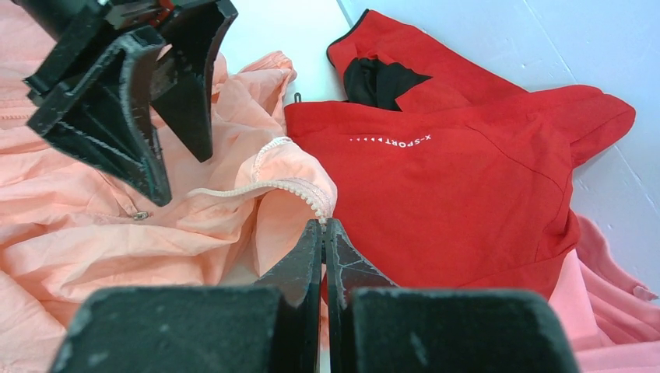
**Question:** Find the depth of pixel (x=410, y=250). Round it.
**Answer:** Approximately 31 centimetres.

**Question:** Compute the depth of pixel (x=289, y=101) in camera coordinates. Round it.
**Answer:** Pixel (x=289, y=101) sits about 48 centimetres away.

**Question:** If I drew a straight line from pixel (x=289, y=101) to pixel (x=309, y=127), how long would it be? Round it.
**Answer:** Around 9 centimetres, point to point.

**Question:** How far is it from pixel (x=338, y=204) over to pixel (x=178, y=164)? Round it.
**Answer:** Roughly 15 centimetres in a straight line.

